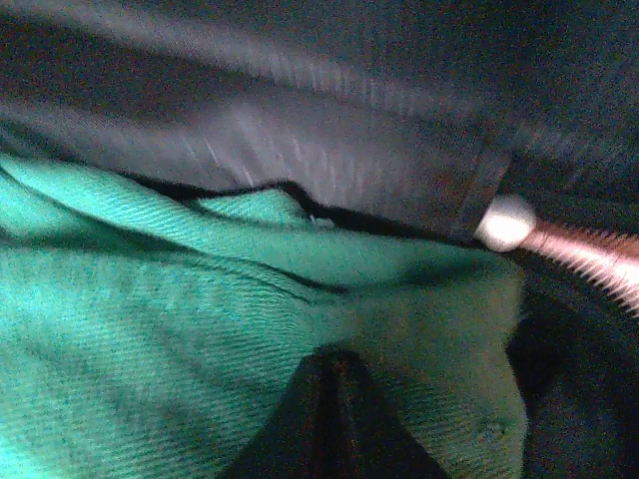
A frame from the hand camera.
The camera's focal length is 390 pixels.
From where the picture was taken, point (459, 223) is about 0.10 meters away.
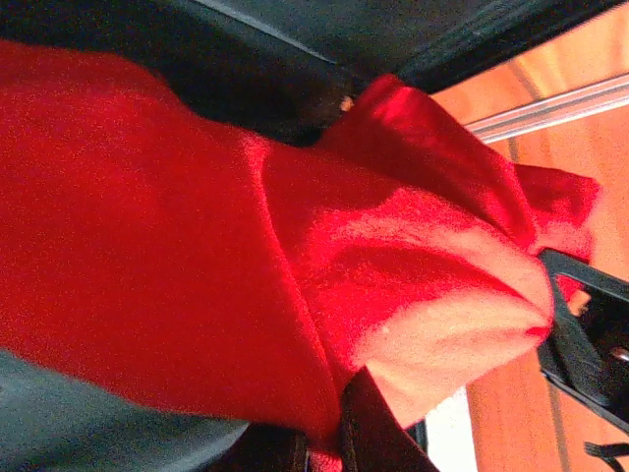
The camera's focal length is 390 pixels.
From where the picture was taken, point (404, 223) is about 0.15 meters away.
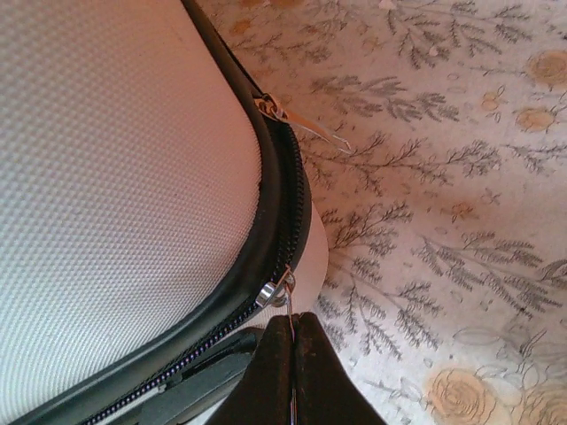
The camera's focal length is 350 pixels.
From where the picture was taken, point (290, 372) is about 0.06 meters away.
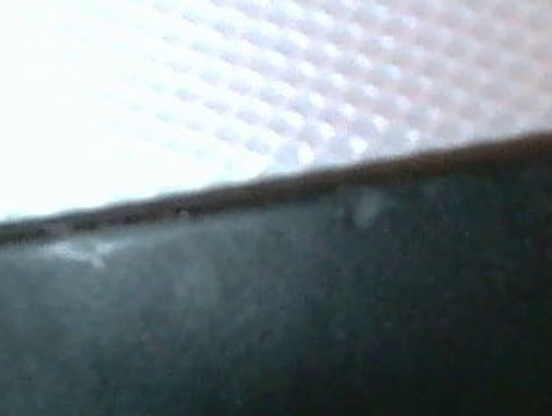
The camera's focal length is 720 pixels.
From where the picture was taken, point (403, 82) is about 0.05 meters away.
